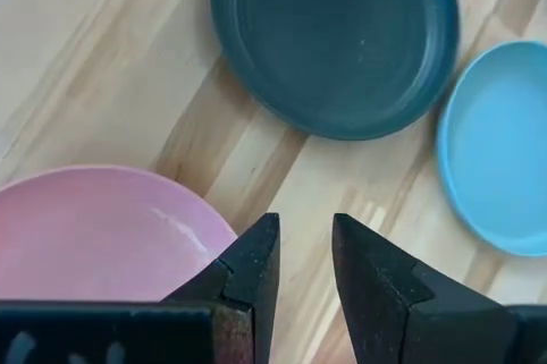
Prompt: Which way should you move, and how far in each direction, so you point directly at the pink plate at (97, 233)?
Response: Left by 13.0 centimetres, down by 6.8 centimetres.

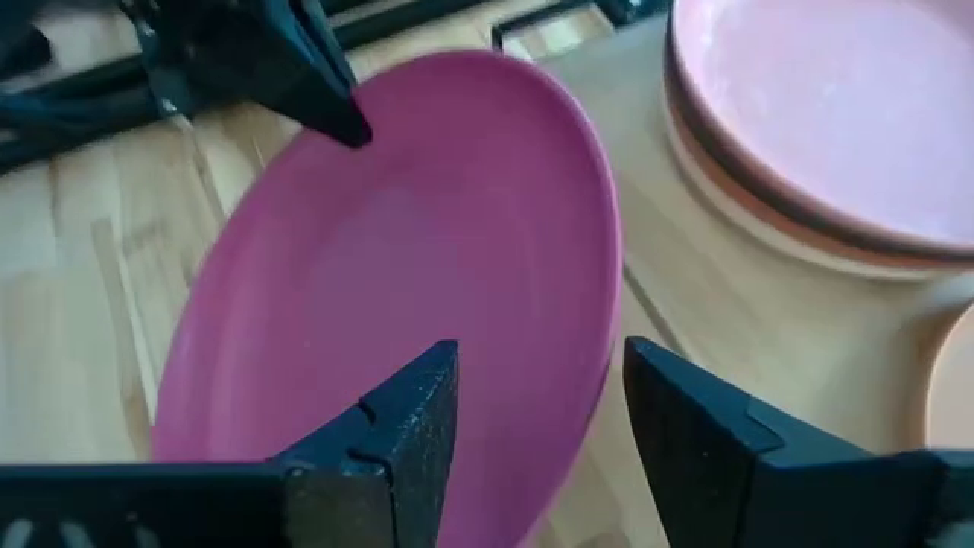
Prompt: Which way should you move, and how far in each direction, so you point directly at the plate at (423, 238)?
Response: Left by 3.7 centimetres, up by 0.5 centimetres.

